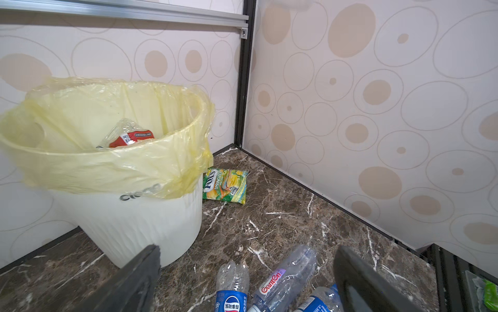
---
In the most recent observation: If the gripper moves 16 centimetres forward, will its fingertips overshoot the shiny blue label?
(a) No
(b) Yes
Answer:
b
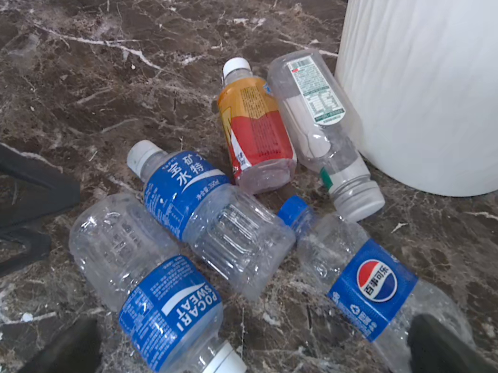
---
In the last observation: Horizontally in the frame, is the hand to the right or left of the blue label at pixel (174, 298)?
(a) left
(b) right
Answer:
b
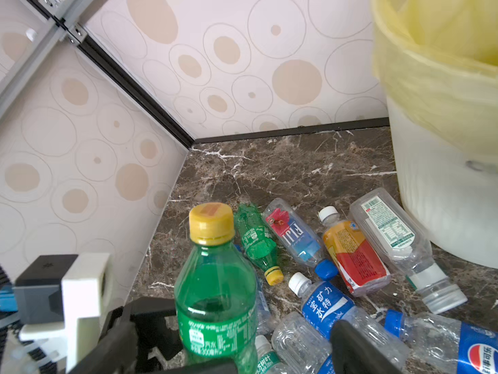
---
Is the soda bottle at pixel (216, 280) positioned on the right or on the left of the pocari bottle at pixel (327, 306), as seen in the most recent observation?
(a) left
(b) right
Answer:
a
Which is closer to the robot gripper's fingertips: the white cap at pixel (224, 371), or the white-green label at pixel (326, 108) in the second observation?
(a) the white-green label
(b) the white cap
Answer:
b
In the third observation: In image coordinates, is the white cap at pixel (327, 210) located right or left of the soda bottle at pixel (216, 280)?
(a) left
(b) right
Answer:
b
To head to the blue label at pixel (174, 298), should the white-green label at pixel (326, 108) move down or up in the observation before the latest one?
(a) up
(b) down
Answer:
b
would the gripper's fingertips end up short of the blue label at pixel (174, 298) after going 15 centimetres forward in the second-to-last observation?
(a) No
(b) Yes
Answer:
a
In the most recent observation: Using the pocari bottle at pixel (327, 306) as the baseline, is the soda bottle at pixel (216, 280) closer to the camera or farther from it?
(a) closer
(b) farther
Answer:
a
